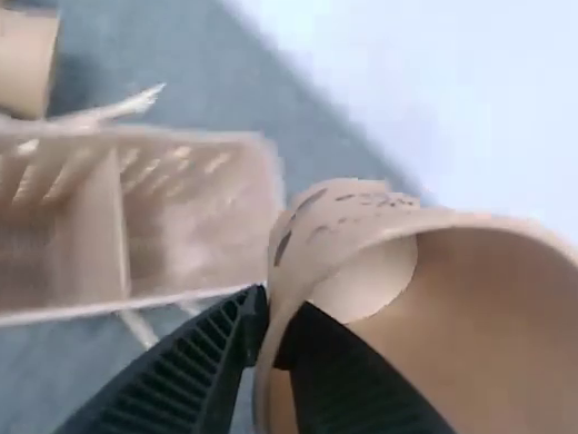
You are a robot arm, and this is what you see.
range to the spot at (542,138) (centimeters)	55.0
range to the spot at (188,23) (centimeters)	50.3
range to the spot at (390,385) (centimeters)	9.3
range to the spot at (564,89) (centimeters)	50.3
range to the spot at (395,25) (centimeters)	52.5
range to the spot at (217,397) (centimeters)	9.6
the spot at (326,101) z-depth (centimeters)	58.6
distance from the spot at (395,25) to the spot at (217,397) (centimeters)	50.4
